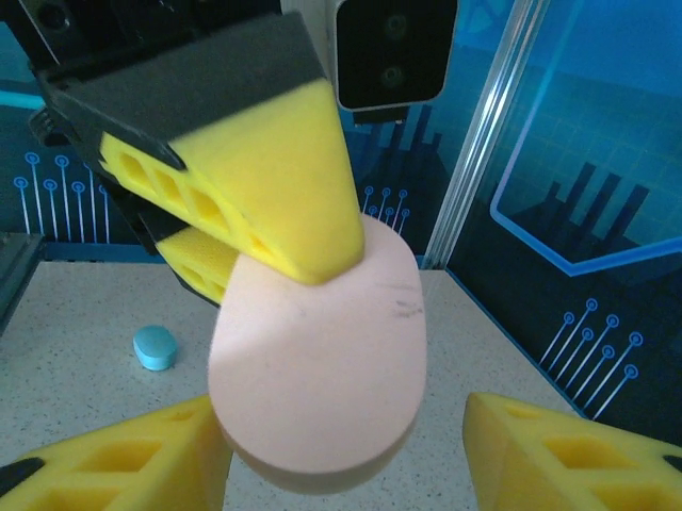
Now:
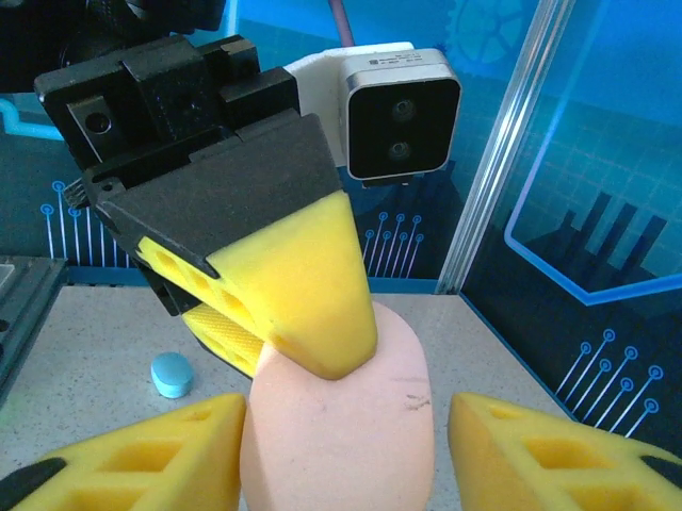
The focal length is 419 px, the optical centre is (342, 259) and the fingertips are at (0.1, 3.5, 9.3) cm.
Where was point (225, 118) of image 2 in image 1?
[197, 17]
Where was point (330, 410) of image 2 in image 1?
[311, 315]
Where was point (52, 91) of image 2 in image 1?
out of view
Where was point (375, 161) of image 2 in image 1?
[366, 88]
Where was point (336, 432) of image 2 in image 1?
[317, 338]
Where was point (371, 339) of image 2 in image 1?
[356, 239]
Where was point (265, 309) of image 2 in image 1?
[237, 202]
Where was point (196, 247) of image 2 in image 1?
[158, 132]
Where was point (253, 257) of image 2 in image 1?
[222, 143]
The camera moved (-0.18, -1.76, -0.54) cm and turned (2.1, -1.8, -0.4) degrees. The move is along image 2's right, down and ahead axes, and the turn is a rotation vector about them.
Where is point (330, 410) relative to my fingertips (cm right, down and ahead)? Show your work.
Match in image 1: (311, 315)
Lens distortion: small
Without the rotation = (311, 315) rotated by (-2.1, 1.8, 0.4) degrees = (324, 330)
Disparity in y = 330 - 410 = -80 px
Pixels from centre = 330 - 259 = 71 px
Depth = (focal length * move down - pixels from centre * move ahead) / disparity = (419 * (-1.76) - 71 * (-0.54)) / (-80) = (-737.44 - (-38.34)) / (-80) = -699.1 / (-80) = 8.7 cm
Right of the camera = (x - centre x) * depth / focal length = (330 - 342) * 8.7 / 419 = -0.2 cm
Down from the camera = (y - centre y) * depth / focal length = (410 - 259) * 8.7 / 419 = 3.1 cm
Offset = (right, down, depth) - fingertips = (-0.2, 3.1, 8.7) - (0.1, 3.5, 9.3) = (-0.3, -0.4, -0.6) cm
Is that point where the fingertips would close? yes
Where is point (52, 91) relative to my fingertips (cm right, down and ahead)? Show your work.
Match in image 1: out of view, so can't triangulate
Depth ~ 10.3 cm
Right of the camera = (x - centre x) * depth / focal length = (52 - 342) * 10.3 / 419 = -7.1 cm
Down from the camera = (y - centre y) * depth / focal length = (91 - 259) * 10.3 / 419 = -4.1 cm
Offset = (right, down, depth) - fingertips = (-7.1, -4.1, 10.3) - (0.1, 3.5, 9.3) = (-7.2, -7.6, 1.0) cm
Is that point where the fingertips would close? no
